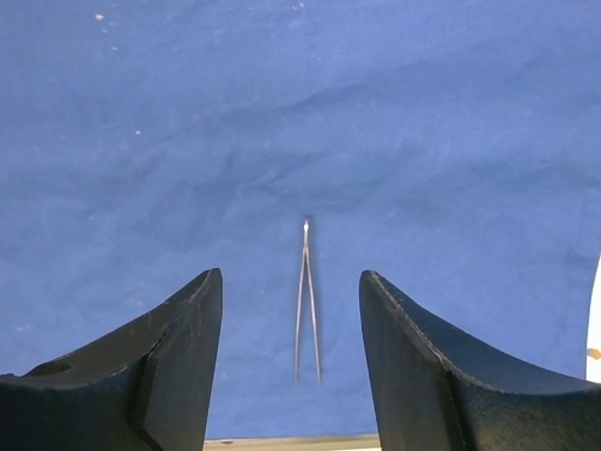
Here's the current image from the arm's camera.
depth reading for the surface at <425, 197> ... 0.295 m.
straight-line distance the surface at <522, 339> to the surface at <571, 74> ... 0.178 m.
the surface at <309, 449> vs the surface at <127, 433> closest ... The surface at <127, 433>.
